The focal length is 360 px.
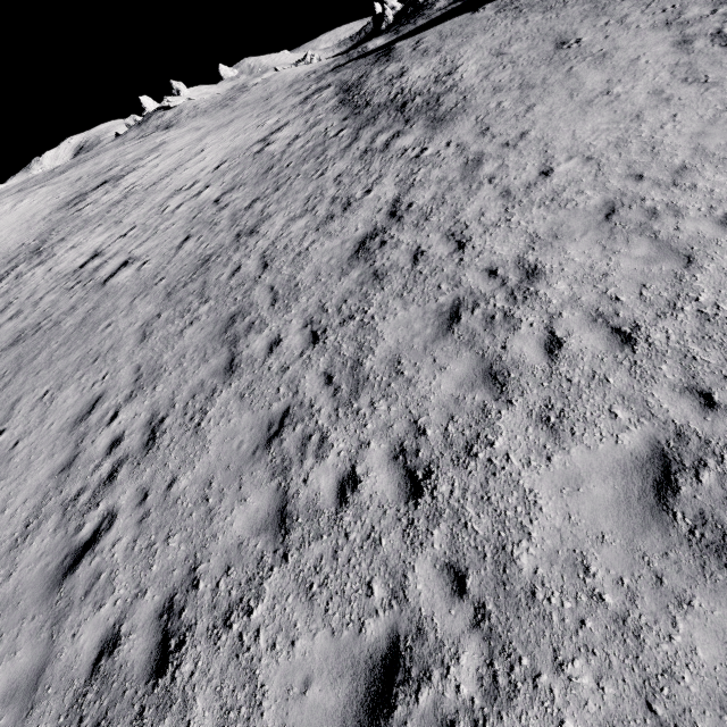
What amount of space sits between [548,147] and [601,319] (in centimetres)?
670

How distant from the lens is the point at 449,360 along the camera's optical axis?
6.65 m

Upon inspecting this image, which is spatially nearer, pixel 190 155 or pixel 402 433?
pixel 402 433

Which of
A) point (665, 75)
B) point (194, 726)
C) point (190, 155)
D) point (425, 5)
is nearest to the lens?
point (194, 726)

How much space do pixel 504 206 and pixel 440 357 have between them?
16.2 feet

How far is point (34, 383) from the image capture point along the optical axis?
1091cm

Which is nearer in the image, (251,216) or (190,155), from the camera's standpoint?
(251,216)

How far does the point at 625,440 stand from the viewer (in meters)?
4.90

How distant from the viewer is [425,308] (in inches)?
304

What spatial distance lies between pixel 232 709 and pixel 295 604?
1.23 metres

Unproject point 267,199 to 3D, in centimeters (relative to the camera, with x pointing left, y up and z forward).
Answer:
(375, 641, 1420)

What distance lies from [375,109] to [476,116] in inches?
238

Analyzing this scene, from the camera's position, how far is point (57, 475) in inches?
318

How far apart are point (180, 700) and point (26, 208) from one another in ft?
107

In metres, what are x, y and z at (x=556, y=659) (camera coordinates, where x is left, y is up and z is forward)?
(-2.00, -3.08, 3.78)

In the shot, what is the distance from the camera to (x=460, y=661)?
4.00m

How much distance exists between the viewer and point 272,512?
5.81 meters

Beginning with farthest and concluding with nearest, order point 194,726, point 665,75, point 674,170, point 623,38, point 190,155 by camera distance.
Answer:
point 190,155 > point 623,38 > point 665,75 > point 674,170 > point 194,726

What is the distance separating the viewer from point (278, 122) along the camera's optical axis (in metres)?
21.2

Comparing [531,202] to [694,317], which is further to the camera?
[531,202]

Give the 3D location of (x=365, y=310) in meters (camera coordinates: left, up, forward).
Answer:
(-0.04, 1.21, 8.30)

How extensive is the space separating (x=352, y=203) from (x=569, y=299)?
7672 millimetres

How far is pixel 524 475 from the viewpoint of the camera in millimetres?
5012
